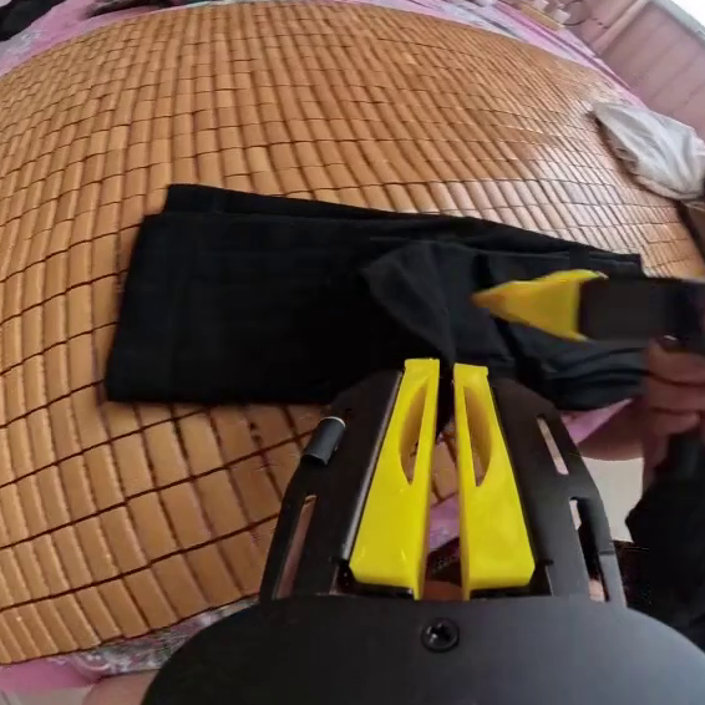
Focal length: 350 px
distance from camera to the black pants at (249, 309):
9.5 inches
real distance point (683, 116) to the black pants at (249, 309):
72.2 inches
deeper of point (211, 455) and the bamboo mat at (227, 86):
The bamboo mat at (227, 86)
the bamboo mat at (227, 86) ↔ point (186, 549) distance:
17.8 inches
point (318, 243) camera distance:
10.6 inches
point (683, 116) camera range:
32.5 inches
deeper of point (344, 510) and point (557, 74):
Point (557, 74)
